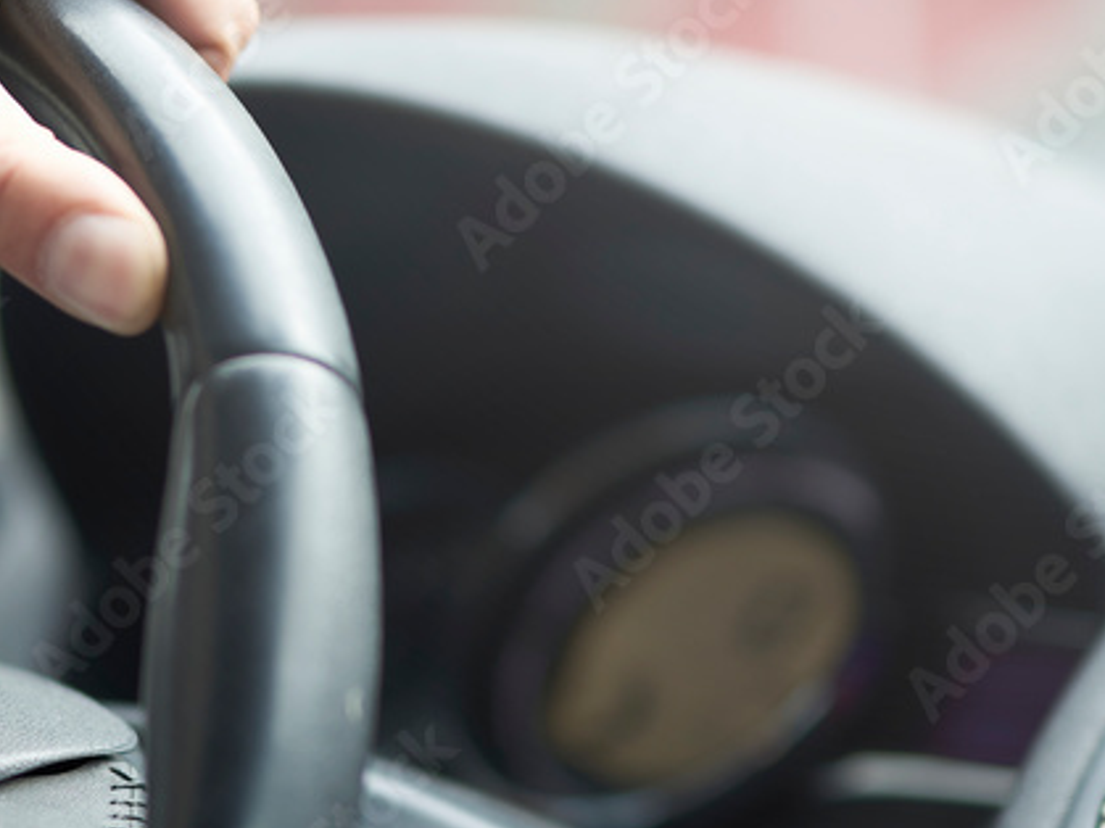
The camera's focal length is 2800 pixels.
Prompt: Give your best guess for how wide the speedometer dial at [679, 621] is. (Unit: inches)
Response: 4.7

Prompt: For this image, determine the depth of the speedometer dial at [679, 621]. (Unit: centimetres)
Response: 91.1

